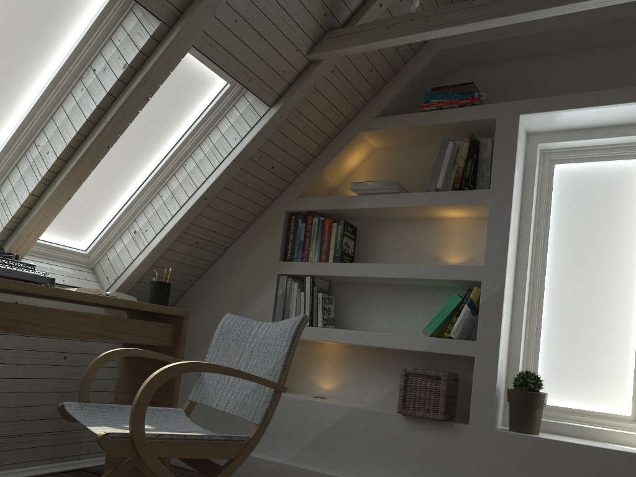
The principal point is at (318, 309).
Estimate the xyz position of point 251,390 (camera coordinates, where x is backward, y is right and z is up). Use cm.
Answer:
(-163, -20, -24)

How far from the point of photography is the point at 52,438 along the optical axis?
2517mm

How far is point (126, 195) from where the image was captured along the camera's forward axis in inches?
104

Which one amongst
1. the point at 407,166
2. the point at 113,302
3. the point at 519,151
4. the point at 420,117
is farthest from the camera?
the point at 407,166

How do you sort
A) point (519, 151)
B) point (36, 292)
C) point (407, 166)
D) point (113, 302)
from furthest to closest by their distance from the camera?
1. point (407, 166)
2. point (519, 151)
3. point (113, 302)
4. point (36, 292)

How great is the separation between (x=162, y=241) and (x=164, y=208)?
6.0 inches

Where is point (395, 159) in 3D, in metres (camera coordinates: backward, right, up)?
(-2.79, 0.40, 0.77)

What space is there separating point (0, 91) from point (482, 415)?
219cm

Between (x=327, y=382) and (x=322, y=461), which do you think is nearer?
(x=322, y=461)

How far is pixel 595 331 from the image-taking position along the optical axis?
240cm

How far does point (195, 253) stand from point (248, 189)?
456 mm

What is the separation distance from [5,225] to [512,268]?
6.78ft

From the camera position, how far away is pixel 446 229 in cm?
261

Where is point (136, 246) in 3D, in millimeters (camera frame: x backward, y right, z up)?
(-2638, -878, 302)

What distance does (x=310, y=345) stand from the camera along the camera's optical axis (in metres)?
2.90

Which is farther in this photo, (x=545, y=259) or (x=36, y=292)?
(x=545, y=259)

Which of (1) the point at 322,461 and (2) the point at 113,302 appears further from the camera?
(1) the point at 322,461

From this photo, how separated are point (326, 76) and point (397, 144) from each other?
569 mm

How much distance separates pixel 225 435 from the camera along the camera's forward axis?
1.44 meters

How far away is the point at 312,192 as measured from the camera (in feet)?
9.39

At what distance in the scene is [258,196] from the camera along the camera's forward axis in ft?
9.11

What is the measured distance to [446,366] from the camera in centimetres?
254

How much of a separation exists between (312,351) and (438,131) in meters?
1.26
